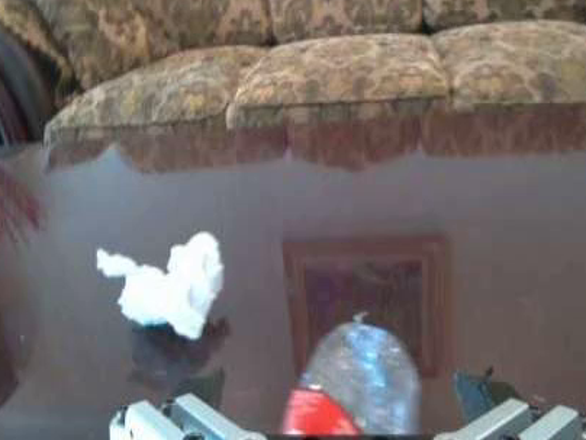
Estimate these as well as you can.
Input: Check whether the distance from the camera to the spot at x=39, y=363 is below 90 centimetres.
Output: Yes
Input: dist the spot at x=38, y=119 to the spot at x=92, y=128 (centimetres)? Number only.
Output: 20.6
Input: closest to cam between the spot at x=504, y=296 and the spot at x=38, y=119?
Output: spot at x=504, y=296
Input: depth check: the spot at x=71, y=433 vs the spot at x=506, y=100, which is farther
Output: spot at x=506, y=100
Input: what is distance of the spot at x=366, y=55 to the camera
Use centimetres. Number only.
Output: 131.6
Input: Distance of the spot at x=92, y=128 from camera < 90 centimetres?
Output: No
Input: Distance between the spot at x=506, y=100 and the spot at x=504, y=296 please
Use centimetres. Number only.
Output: 77.2
